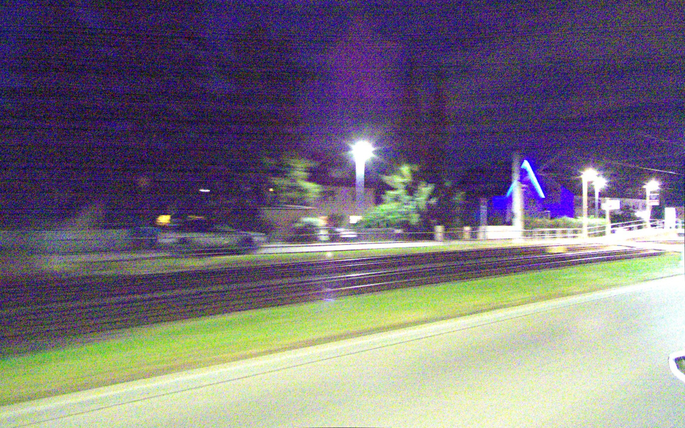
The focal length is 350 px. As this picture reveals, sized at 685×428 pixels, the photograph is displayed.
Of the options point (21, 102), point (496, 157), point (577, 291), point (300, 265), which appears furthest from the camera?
point (496, 157)

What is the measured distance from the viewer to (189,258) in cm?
1268

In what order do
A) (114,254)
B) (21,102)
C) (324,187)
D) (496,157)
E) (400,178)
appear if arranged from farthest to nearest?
(496,157), (324,187), (400,178), (21,102), (114,254)

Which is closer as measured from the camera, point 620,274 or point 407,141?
point 620,274

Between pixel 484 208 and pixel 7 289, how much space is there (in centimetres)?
6117

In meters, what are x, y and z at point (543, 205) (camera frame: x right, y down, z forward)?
(38.26, -2.03, 67.91)

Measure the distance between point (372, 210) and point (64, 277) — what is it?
20.8m

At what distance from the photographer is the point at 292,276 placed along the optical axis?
33.4 feet

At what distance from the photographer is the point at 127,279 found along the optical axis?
33.0 ft

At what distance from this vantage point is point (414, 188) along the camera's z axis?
27039 millimetres

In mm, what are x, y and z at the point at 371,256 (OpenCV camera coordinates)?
(1101, 1615, 14579)

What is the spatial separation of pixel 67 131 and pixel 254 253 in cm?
1208

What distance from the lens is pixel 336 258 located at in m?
13.7

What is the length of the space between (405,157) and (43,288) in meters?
22.4

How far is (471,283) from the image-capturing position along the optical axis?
7508mm

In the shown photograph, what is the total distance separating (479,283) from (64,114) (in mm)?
21190

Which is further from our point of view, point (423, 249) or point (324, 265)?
point (423, 249)

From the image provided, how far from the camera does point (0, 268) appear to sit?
32.9ft

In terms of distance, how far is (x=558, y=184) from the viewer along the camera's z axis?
210 feet

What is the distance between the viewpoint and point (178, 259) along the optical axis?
12.7m

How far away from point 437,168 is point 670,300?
2252 cm

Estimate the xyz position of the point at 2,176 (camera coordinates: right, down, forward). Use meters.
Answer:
(-14.76, -1.64, 15.13)

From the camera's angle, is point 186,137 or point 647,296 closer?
point 647,296
